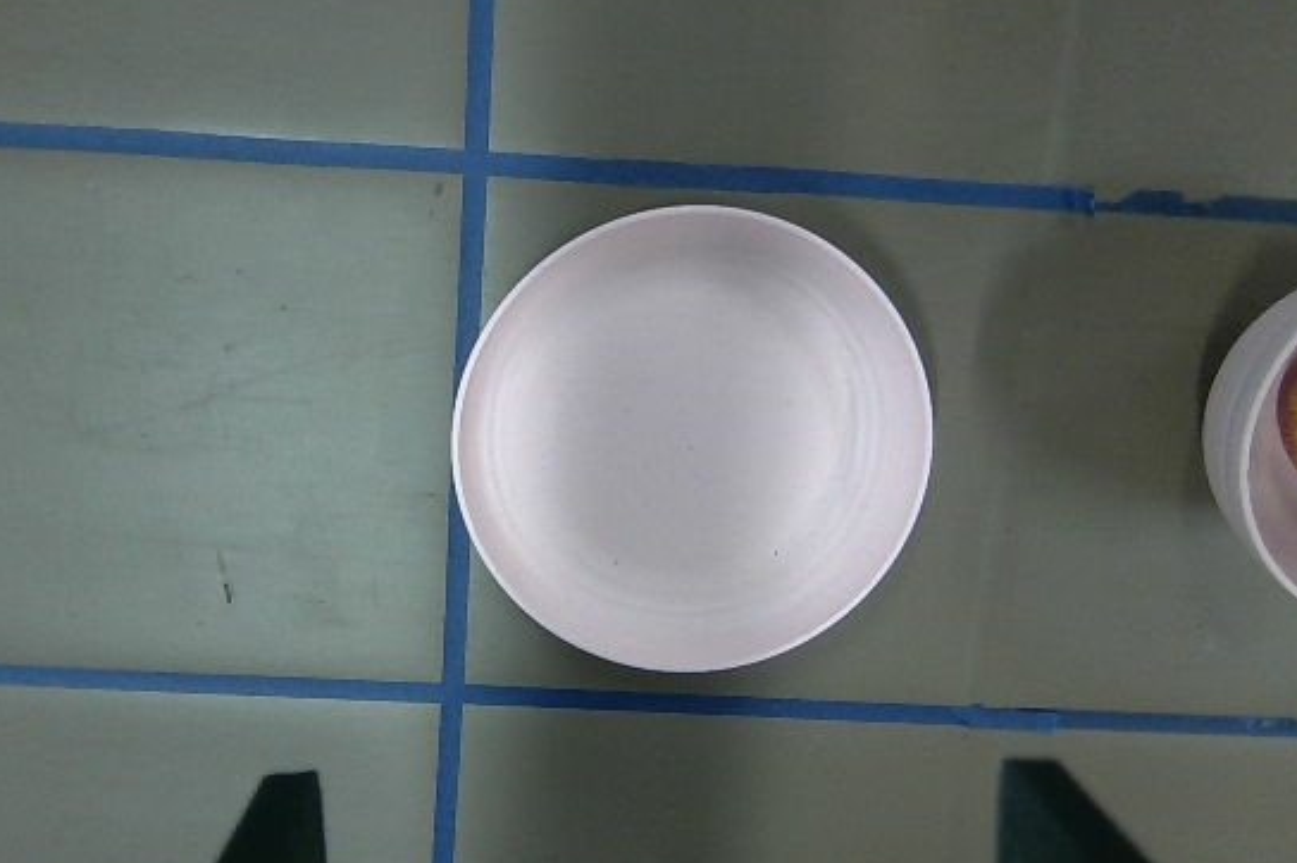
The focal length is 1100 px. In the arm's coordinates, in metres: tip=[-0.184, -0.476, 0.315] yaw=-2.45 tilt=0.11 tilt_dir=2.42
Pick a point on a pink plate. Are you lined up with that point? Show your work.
Pink plate: pixel (694, 399)
Going straight down, the gripper lands at: (582, 372)
Offset right in the image ~ 0.048 m
Offset up in the image ~ -0.013 m
Image right, in the arm's axes = (cos(yaw), sin(yaw)) = (cos(-2.45), sin(-2.45)) = (-0.770, -0.638)
Image up, in the arm's axes = (-sin(yaw), cos(yaw)) = (0.638, -0.770)
Move = offset right * image right + offset up * image up = 0.048 * (-0.770, -0.638) + (-0.013) * (0.638, -0.770) = (-0.045, -0.021) m
New position = tip + move = (-0.184, -0.476) + (-0.045, -0.021) = (-0.229, -0.497) m
Distance to move = sqrt((-0.045)**2 + (-0.021)**2) = 0.050 m
Lined up (within 0.02 m)? 0.050 >= 0.02, so no
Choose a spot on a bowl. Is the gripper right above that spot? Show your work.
Bowl: pixel (1271, 506)
Going straight down, the gripper lands at: (582, 372)
Offset right in the image ~ 0.298 m
Offset up in the image ~ -0.062 m
Image right, in the arm's axes = (cos(yaw), sin(yaw)) = (cos(-2.45), sin(-2.45)) = (-0.770, -0.638)
Image up, in the arm's axes = (-sin(yaw), cos(yaw)) = (0.638, -0.770)
Move = offset right * image right + offset up * image up = 0.298 * (-0.770, -0.638) + (-0.062) * (0.638, -0.770) = (-0.269, -0.142) m
New position = tip + move = (-0.184, -0.476) + (-0.269, -0.142) = (-0.453, -0.618) m
Distance to move = sqrt((-0.269)**2 + (-0.142)**2) = 0.304 m
Lined up (within 0.02 m)? 0.304 >= 0.02, so no
